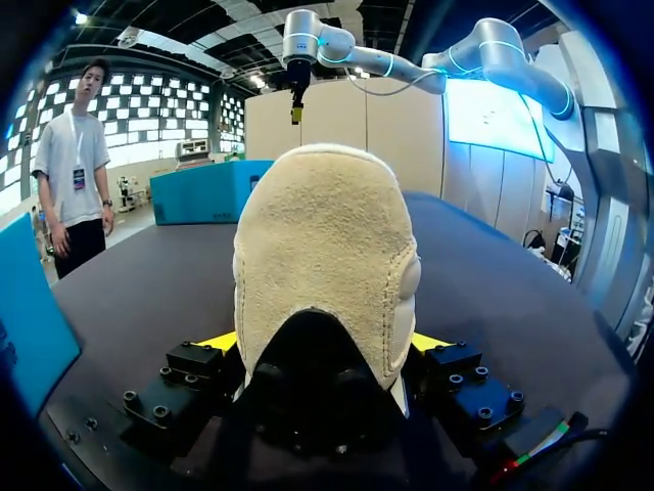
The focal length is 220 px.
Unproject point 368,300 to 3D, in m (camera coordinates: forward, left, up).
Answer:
(0.074, -0.015, -0.017)

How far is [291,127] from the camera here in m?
2.24

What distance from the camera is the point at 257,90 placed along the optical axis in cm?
490.4

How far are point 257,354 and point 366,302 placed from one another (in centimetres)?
4.8

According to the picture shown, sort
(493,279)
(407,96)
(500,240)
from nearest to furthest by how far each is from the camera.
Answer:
1. (493,279)
2. (500,240)
3. (407,96)

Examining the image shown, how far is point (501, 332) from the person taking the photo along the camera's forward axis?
136 mm

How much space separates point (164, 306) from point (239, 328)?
0.550ft

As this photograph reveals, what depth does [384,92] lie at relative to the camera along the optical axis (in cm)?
173.8

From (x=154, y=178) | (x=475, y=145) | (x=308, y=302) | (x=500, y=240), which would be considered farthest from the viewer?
(x=475, y=145)

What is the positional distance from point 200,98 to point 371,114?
5886 mm

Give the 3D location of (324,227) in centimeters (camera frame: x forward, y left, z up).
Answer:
(7.5, 0.0, 0.8)

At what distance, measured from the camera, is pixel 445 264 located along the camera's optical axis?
265 millimetres

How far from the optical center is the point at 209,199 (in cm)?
44.0

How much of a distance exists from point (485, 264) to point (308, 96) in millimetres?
2558

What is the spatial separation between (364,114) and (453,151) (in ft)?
3.27

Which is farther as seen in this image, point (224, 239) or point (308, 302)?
point (224, 239)

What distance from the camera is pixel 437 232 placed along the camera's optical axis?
391mm

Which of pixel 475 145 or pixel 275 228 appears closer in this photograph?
pixel 275 228

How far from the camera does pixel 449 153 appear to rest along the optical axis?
5.770ft

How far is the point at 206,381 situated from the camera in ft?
0.21

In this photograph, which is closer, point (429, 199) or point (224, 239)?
point (224, 239)

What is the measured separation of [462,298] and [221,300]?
0.25 m

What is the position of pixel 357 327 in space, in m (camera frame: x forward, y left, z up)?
(0.073, -0.011, -0.027)
